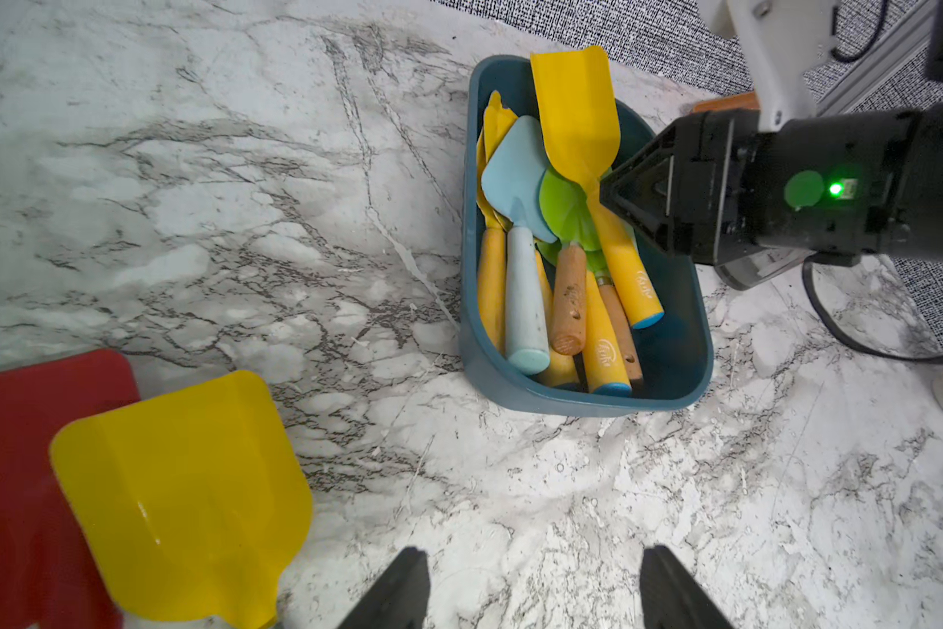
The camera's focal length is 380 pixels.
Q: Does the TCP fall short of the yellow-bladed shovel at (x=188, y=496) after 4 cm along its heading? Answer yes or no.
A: yes
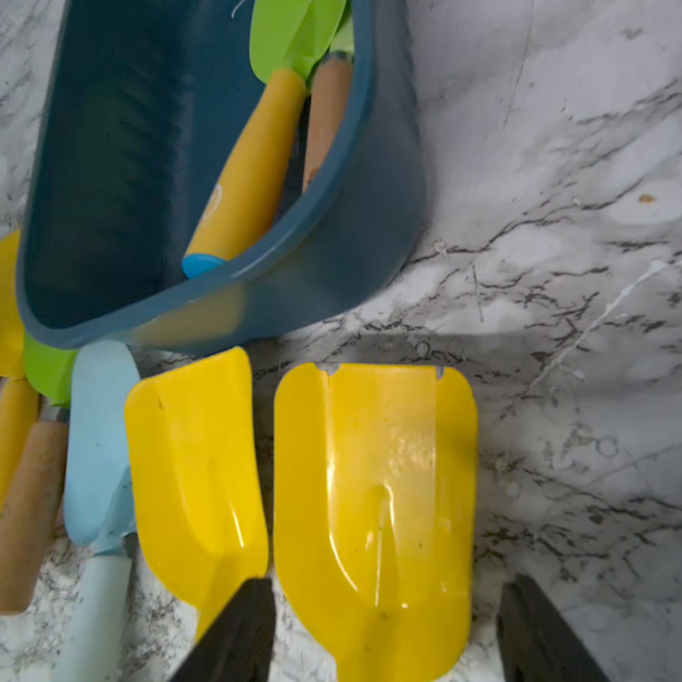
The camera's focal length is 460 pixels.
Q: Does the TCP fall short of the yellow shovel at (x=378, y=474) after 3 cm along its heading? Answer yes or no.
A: yes
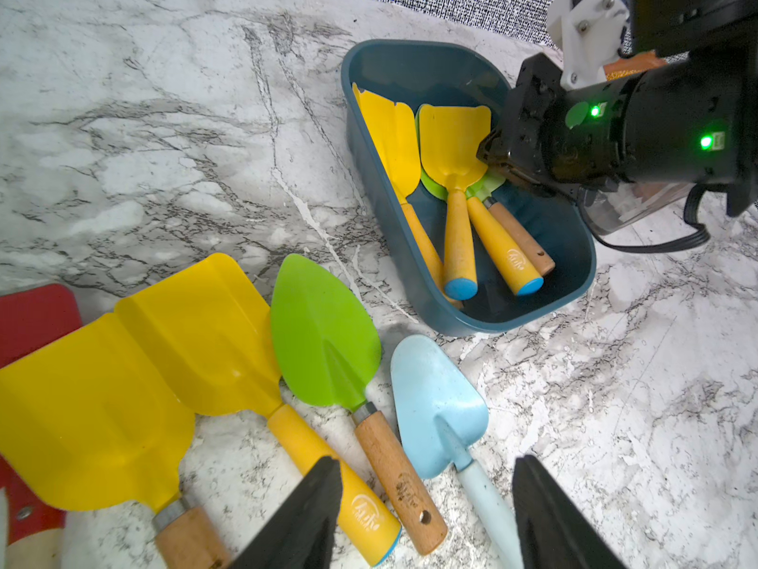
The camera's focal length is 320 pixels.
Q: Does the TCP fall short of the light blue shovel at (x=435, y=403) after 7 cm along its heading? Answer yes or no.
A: yes
